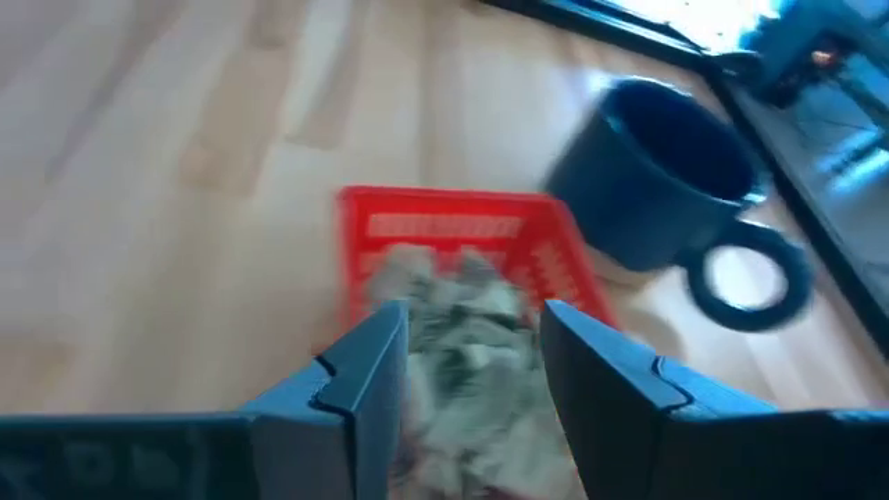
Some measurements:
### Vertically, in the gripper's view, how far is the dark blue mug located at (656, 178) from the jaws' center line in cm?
up 0.9

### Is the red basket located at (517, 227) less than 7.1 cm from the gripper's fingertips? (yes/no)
No

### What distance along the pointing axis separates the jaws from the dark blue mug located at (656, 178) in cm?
12.8

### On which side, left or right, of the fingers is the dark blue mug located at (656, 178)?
right

